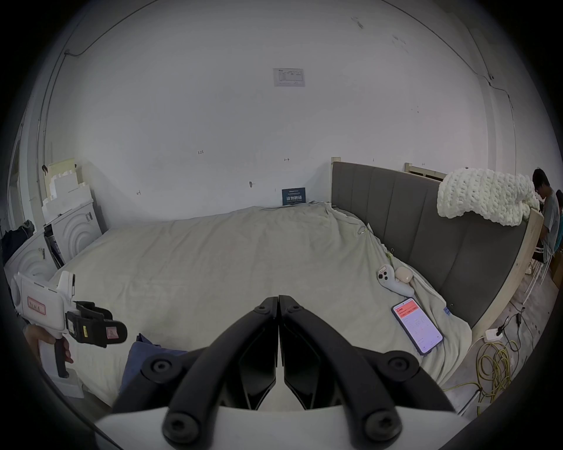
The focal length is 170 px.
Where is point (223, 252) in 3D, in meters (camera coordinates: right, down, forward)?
(-0.243, 0.113, 0.661)

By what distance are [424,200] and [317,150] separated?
917 mm

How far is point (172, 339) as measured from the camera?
30.0 centimetres

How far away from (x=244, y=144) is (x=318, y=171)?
579 millimetres

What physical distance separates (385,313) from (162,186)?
1514 millimetres

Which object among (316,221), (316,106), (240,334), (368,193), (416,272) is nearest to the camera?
(240,334)

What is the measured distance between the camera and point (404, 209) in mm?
472

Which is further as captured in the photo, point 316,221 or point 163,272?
point 316,221

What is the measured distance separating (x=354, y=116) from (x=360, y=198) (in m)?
0.801

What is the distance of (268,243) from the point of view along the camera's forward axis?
2.313 ft

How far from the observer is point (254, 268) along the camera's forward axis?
0.564 metres

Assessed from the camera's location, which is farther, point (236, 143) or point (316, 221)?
point (236, 143)

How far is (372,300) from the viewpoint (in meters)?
0.386

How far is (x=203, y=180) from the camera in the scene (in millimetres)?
1114

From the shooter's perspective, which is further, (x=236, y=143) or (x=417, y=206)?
(x=236, y=143)

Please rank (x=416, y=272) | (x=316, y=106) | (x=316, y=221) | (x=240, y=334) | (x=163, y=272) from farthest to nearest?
(x=316, y=106), (x=316, y=221), (x=163, y=272), (x=416, y=272), (x=240, y=334)

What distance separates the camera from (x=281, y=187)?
3.991ft

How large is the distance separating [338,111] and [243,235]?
44.68 inches

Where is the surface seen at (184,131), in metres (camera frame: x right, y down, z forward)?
(-0.705, -0.684, 0.947)

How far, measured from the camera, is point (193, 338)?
31.5cm

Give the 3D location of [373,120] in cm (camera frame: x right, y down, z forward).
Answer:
(76.5, -87.8, 107.1)

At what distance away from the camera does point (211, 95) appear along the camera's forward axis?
2.873ft

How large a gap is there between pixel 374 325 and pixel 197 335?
0.441m
